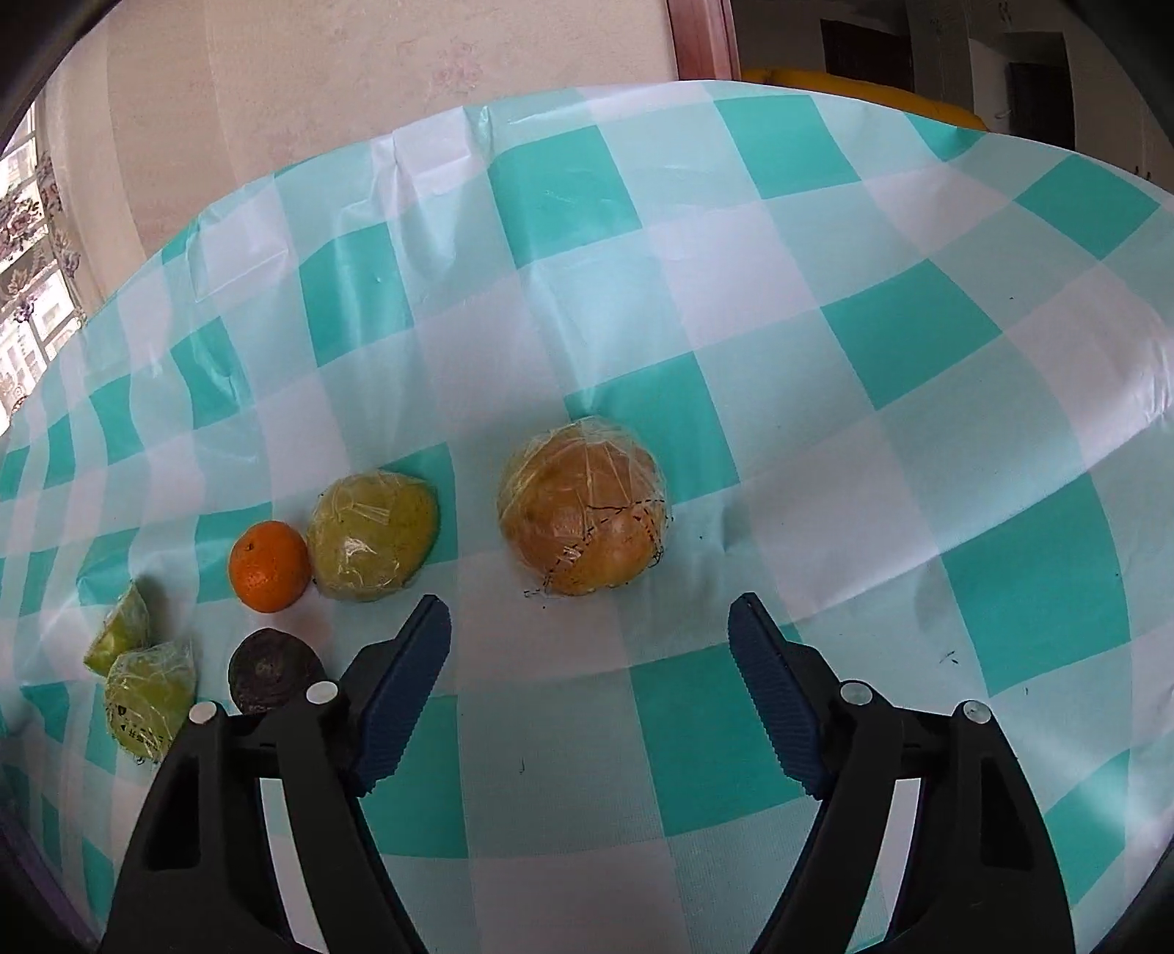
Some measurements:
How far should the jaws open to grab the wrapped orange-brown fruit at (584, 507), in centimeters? 5.7 centimeters.
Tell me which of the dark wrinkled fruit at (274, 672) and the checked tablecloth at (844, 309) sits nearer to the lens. The dark wrinkled fruit.
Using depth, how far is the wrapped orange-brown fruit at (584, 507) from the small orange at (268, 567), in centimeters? 13.4 centimeters.
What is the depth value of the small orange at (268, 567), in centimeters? 15.0 centimeters.
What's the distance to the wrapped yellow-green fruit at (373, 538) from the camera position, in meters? 0.158 meters.
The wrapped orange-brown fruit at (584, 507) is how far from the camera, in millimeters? 139 millimeters.
